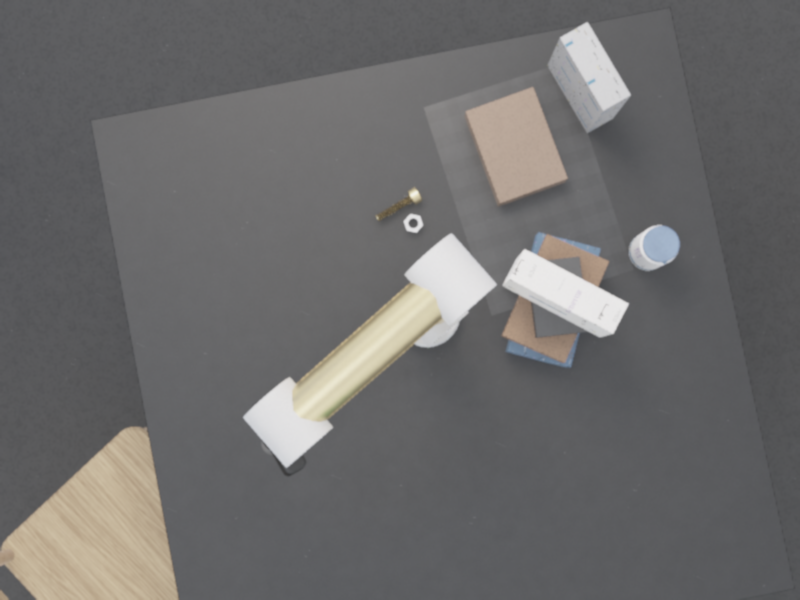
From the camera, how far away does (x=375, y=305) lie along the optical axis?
8.769ft

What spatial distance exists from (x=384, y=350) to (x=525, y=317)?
1.744ft

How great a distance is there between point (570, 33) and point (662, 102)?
1.009 ft

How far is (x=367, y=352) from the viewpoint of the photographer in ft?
6.918

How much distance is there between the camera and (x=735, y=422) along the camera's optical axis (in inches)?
104.65

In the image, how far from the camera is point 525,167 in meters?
2.641

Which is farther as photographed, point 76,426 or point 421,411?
point 76,426

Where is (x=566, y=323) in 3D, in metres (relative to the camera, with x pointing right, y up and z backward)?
(0.307, -0.043, -2.539)

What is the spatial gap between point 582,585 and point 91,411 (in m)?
1.433

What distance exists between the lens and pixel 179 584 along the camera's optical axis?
2636 mm

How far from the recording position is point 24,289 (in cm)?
350.1

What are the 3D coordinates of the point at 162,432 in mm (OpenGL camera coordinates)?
(-457, -255, -2656)

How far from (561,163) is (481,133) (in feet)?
0.537

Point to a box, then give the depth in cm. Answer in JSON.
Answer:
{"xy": [565, 294], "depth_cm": 238.3}

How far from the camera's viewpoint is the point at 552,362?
2.607 metres

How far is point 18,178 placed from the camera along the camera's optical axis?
11.549ft

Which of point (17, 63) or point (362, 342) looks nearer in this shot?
point (362, 342)

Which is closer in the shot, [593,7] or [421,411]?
[421,411]
